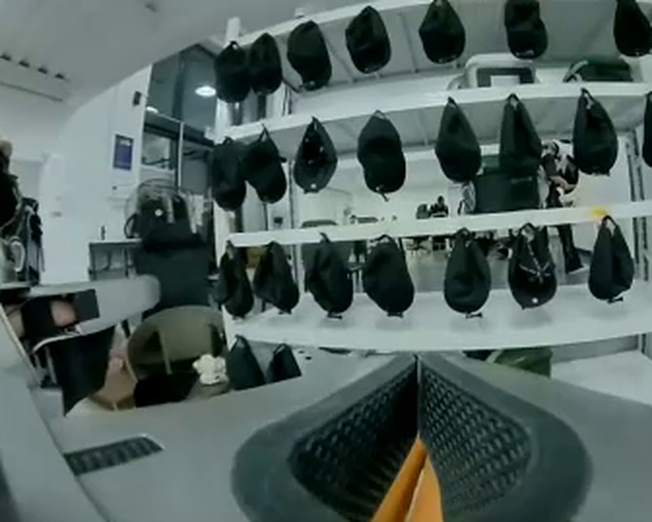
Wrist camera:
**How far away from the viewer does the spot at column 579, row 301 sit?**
The depth is 898 mm.

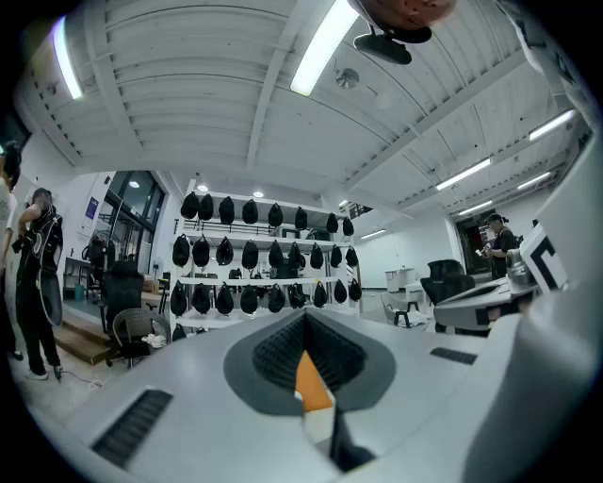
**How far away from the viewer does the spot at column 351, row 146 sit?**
The depth is 1896 mm.

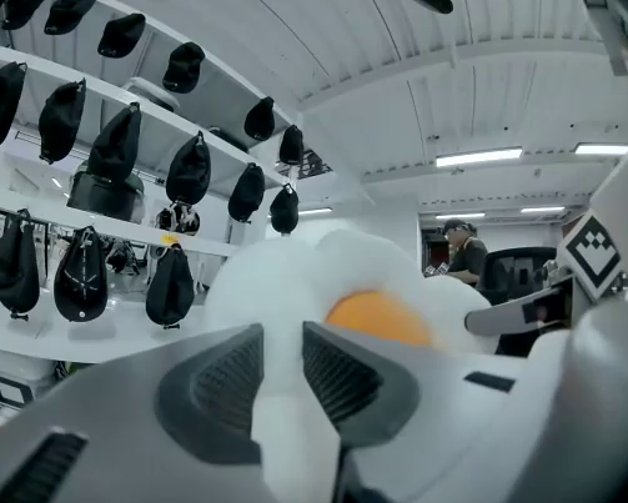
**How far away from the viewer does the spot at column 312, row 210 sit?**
The depth is 5000 mm.

